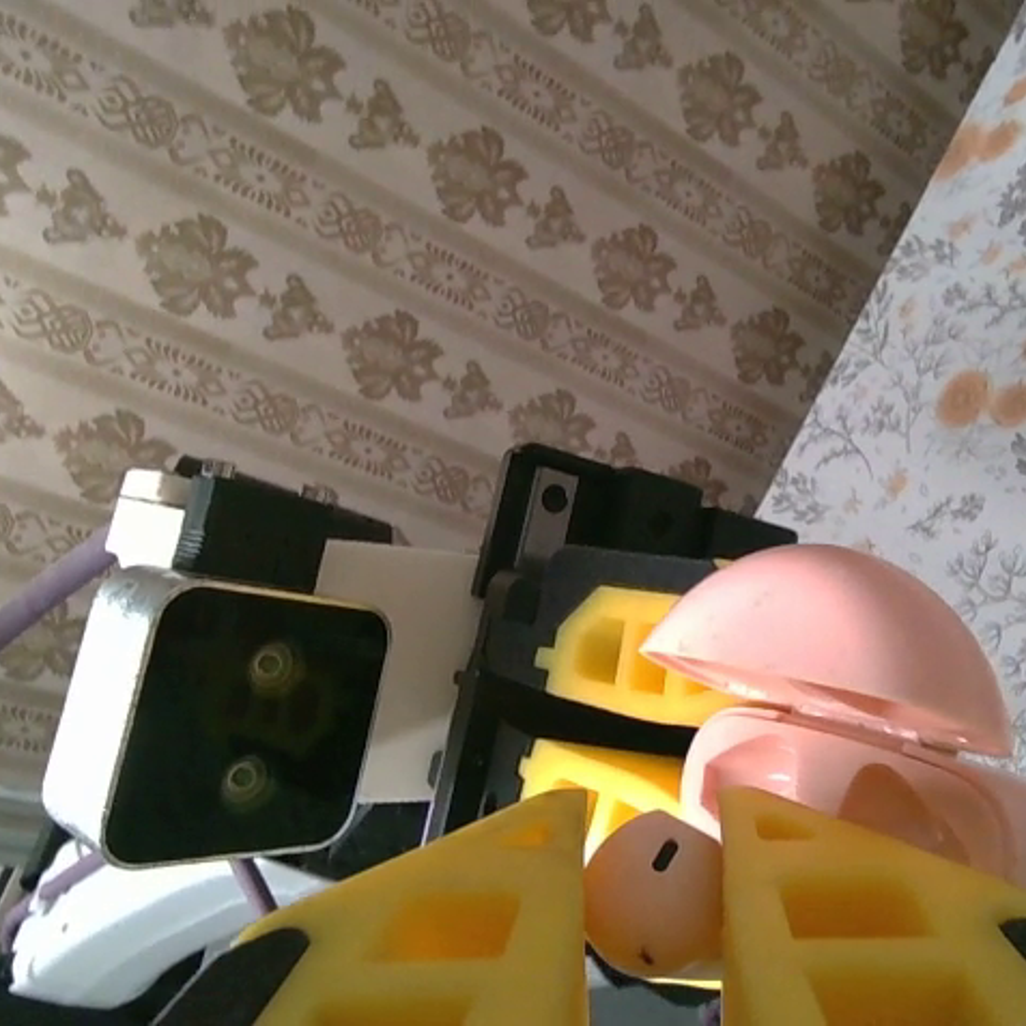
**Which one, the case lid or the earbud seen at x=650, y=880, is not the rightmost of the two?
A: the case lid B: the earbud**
B

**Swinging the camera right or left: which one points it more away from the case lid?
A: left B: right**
A

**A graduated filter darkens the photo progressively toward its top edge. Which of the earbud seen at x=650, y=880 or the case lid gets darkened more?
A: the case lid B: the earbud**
A

